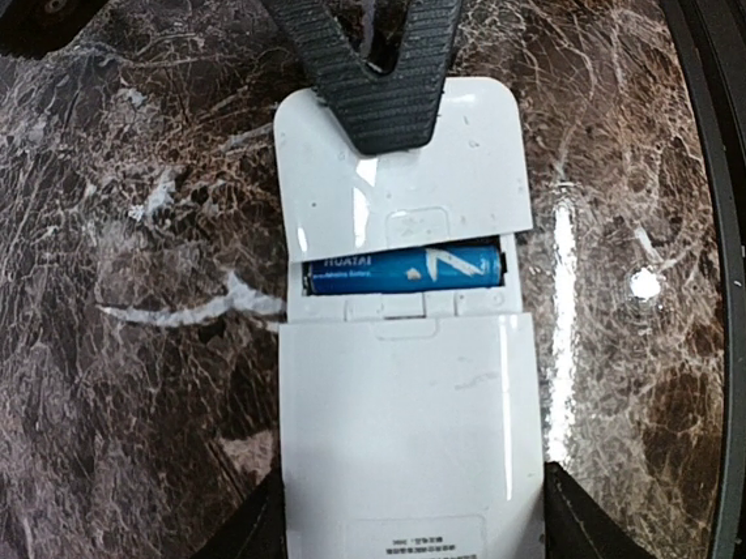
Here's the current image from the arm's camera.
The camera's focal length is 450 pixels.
What is the maximum extent of the battery at (446, 267)? Tell me briefly.
0.042 meters end to end.

I'd like to know the distance between the battery at (446, 267) and the white cover plate at (457, 188). Tell me briefly.
Approximately 0.017 meters.

